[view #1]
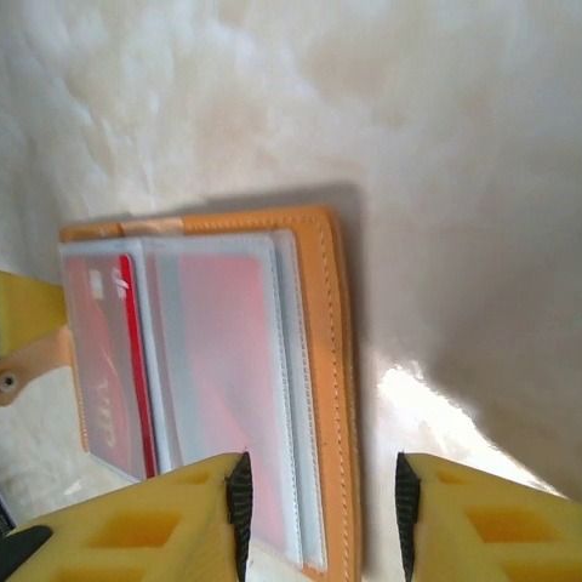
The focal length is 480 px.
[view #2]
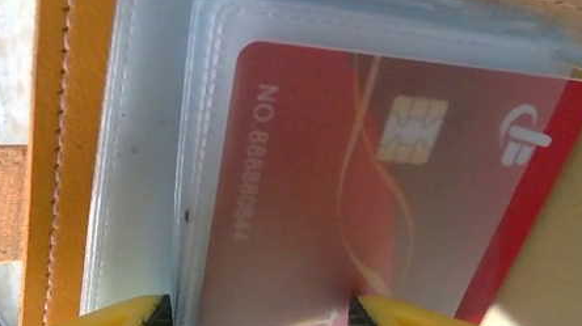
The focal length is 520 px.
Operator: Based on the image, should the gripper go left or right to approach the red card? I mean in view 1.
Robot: left
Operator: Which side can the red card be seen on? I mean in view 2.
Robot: right
